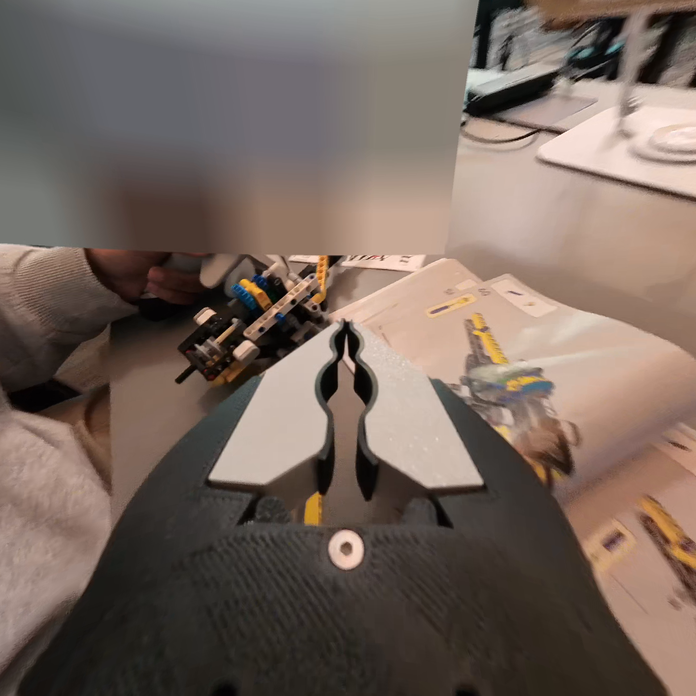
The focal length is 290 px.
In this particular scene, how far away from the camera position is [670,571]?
0.414 ft

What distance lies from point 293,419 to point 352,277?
8.94 inches

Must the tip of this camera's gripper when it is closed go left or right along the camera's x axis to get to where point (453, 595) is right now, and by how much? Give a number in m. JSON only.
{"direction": "right", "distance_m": 0.016}

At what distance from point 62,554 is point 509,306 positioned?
0.34 m

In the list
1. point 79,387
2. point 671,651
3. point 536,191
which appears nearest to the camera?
point 671,651

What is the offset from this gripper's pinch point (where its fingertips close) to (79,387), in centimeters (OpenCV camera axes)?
(-121.6, 19.4, 117.0)

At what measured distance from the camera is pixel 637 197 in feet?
0.90

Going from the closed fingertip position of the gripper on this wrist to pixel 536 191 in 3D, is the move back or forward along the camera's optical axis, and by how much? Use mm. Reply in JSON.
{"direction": "forward", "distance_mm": 160}

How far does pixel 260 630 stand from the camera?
0.04 m

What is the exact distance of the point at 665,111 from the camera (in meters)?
0.35

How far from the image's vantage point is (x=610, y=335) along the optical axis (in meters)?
0.17

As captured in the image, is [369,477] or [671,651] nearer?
[369,477]

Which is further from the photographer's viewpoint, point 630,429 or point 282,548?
point 630,429

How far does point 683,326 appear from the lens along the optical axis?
19.2 cm

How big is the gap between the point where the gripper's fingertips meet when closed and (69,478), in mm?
229

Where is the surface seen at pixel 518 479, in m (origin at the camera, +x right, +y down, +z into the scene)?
(0.038, 0.029, 0.065)

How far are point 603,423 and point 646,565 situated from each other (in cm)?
6.2

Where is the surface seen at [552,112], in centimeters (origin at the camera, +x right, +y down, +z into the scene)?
(29.3, -33.7, 41.9)

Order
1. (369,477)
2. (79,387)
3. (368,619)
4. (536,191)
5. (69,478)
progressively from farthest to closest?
(79,387)
(536,191)
(69,478)
(369,477)
(368,619)

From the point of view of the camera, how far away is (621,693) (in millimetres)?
37

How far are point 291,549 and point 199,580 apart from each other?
14 mm

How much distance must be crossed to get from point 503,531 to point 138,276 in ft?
1.08

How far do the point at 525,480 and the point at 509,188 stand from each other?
0.36 meters

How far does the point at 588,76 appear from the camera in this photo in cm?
186.2

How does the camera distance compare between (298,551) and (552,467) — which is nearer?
(298,551)

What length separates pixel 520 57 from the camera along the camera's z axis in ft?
8.77

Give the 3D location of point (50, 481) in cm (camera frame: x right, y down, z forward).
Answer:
(-20.1, 9.1, 19.8)
